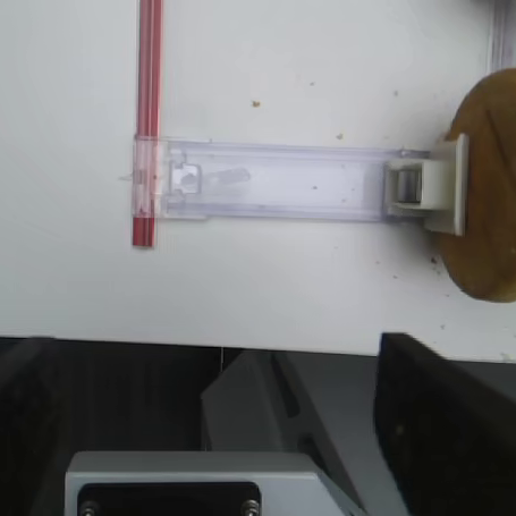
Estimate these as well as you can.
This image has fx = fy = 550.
1. The bun halves sideways from the fingers: how far? Give it in cm.
right: 10.3 cm
2. How much approach distance remains between the fingertips and the bun halves? Give it in cm.
8.4 cm
3. How far up or down in the gripper frame must the TCP shift to be aligned with the bun halves? Give it in cm.
up: 1.8 cm
